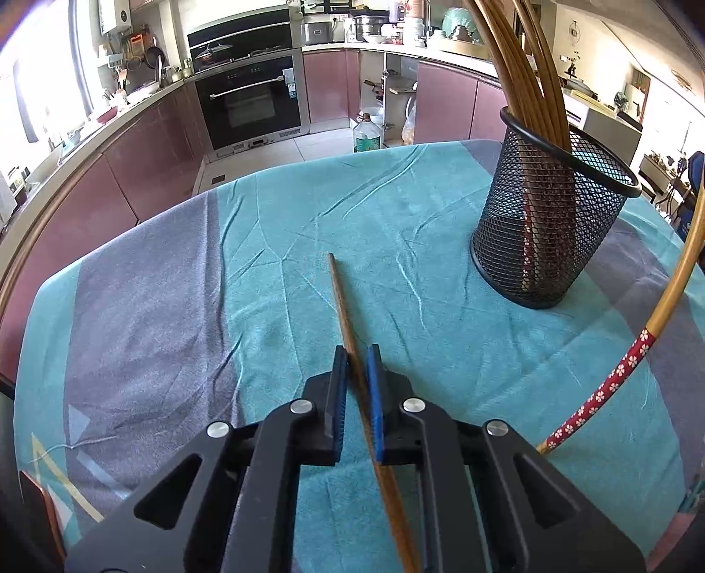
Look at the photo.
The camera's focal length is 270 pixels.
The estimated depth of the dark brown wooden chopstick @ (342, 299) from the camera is 153 mm.
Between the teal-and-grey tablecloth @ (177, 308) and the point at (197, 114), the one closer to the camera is the teal-and-grey tablecloth @ (177, 308).
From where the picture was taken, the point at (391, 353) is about 135 mm away.
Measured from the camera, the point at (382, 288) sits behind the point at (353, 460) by 57 mm.
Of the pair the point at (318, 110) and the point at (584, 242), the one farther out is the point at (318, 110).
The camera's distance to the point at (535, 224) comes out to 125 mm.
